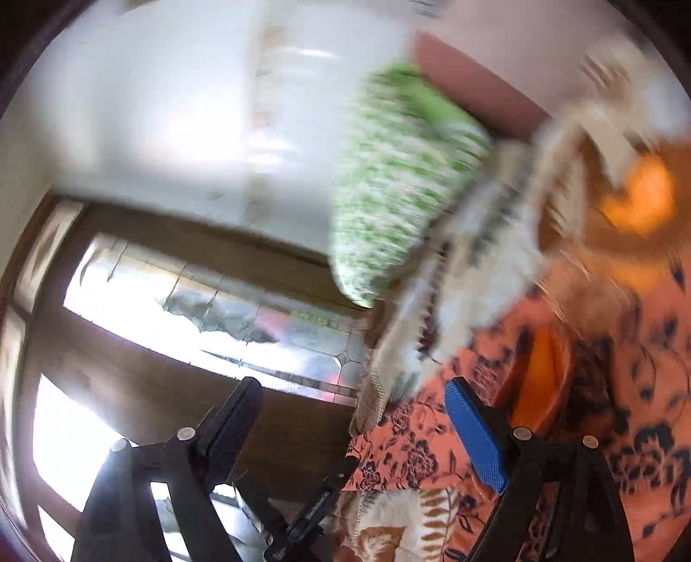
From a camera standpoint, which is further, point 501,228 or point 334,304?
point 334,304

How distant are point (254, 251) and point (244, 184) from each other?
0.949ft

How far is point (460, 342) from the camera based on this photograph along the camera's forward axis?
0.331 m

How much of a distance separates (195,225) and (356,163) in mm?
904

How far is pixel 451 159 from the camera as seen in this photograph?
30.6 centimetres

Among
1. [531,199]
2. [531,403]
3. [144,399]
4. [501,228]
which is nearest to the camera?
[531,403]

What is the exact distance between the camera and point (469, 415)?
87 mm

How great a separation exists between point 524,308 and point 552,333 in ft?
0.164

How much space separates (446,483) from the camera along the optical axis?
23.4cm

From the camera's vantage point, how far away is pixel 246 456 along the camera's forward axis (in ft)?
2.555

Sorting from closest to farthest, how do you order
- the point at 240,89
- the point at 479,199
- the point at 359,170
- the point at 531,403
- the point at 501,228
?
1. the point at 531,403
2. the point at 501,228
3. the point at 479,199
4. the point at 359,170
5. the point at 240,89

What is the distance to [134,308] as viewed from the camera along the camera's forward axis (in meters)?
0.822

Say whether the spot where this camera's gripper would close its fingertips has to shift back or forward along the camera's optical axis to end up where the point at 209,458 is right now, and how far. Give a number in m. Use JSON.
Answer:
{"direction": "back", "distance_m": 0.067}

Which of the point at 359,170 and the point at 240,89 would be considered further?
the point at 240,89

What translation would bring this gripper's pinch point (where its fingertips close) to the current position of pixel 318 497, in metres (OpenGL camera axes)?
(-0.033, -0.151, -0.078)

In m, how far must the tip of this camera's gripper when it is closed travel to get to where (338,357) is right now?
0.905

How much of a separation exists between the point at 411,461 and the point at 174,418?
84.3 centimetres

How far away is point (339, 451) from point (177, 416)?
1.991ft

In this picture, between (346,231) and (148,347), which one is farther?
(148,347)

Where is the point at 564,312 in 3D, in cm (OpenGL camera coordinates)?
(17.7, -0.7, -16.7)

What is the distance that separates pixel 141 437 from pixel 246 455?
1.403 ft

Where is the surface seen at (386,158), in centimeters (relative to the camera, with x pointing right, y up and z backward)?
(5.6, 23.2, -37.5)

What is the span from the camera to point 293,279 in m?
1.069

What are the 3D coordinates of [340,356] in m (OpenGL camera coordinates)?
(-0.040, -0.202, -1.020)

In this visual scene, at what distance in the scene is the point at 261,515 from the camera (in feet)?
0.610

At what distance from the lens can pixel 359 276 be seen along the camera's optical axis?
1.945 ft

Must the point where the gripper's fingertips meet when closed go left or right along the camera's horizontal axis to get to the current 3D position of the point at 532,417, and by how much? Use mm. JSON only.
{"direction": "right", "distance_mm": 142}
